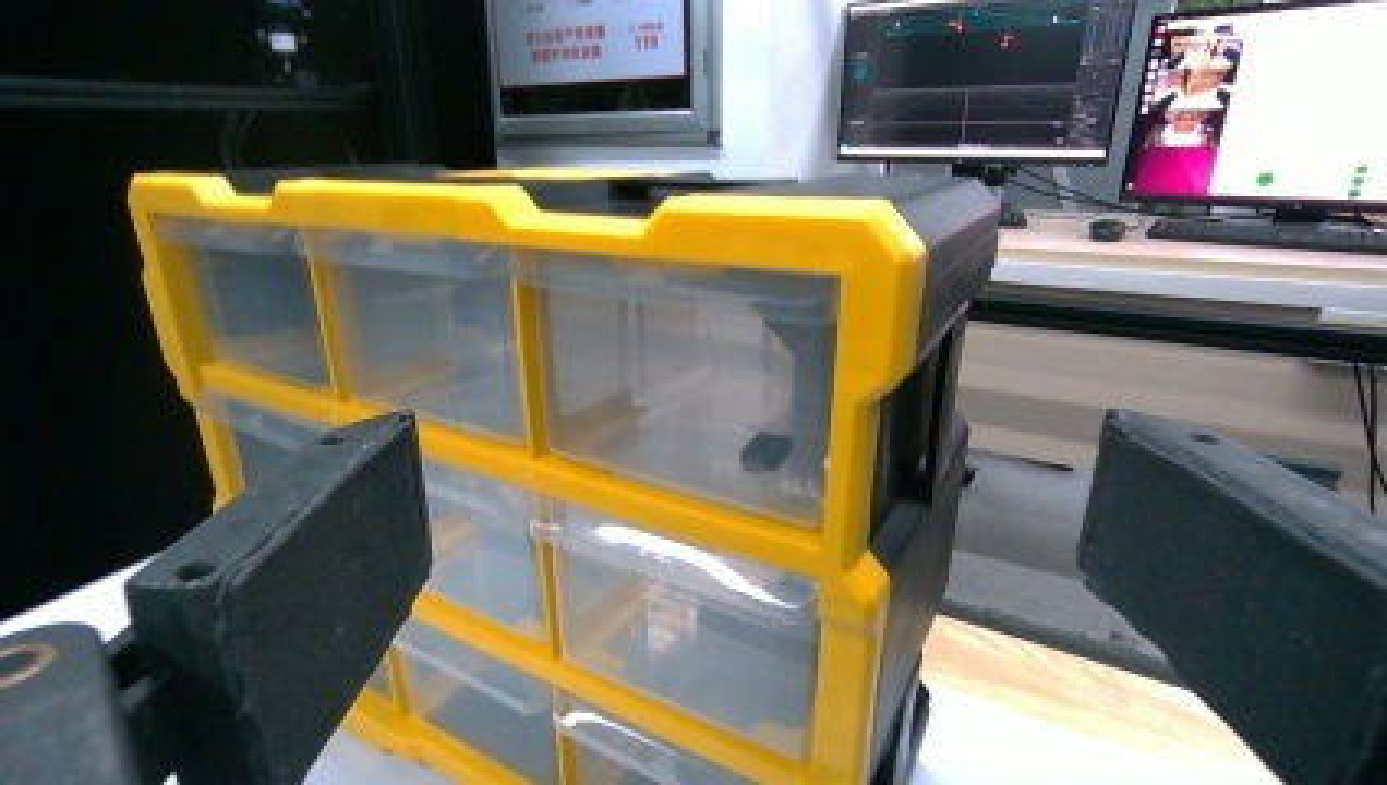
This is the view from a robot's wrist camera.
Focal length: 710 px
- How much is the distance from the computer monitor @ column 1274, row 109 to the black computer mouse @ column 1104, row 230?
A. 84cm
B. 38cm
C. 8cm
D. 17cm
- B
